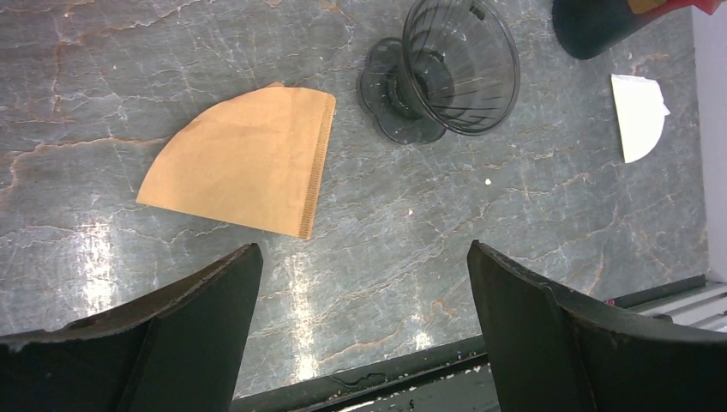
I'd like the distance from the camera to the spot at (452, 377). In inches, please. about 13.5 in
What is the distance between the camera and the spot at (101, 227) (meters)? about 0.227 m
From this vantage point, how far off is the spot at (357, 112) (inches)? about 12.2 in
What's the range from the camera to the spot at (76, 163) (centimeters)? about 22.2 cm
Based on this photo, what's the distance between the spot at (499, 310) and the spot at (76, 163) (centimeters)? about 25.0 cm
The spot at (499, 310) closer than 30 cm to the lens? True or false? true
